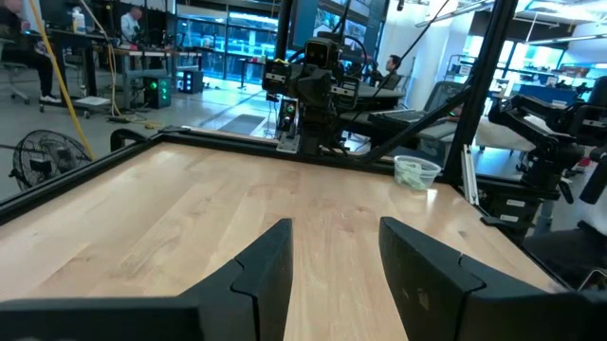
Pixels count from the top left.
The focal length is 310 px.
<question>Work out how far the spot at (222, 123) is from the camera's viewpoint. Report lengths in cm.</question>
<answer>Around 371.1 cm</answer>
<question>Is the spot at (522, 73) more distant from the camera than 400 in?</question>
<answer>No</answer>
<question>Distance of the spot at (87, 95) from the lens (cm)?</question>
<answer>Around 363.3 cm</answer>
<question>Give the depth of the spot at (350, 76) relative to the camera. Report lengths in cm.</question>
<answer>Around 56.7 cm</answer>
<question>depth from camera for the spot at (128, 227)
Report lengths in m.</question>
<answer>Around 0.397 m</answer>
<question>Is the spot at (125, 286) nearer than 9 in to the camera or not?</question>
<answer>No</answer>
